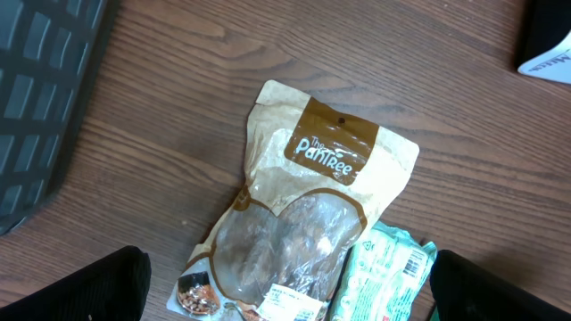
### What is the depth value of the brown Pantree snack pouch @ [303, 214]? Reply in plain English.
From where the picture was taken, the brown Pantree snack pouch @ [303, 214] is about 24.6 centimeters away.

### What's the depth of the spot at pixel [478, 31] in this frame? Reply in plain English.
In camera coordinates, the spot at pixel [478, 31] has a depth of 28.4 centimeters.

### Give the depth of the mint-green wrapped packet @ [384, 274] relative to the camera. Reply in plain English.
The distance from the camera to the mint-green wrapped packet @ [384, 274] comes out to 26.9 centimeters.

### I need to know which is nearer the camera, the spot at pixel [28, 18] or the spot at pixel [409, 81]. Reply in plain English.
Out of the spot at pixel [28, 18] and the spot at pixel [409, 81], closest to the camera is the spot at pixel [28, 18].

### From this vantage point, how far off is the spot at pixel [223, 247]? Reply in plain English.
Looking through the camera, the spot at pixel [223, 247] is about 25.2 centimeters away.

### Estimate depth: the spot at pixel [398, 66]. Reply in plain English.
The estimated depth of the spot at pixel [398, 66] from the camera is 28.1 centimeters.

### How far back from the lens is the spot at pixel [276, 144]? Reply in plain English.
Judging by eye, the spot at pixel [276, 144] is 24.7 centimeters from the camera.

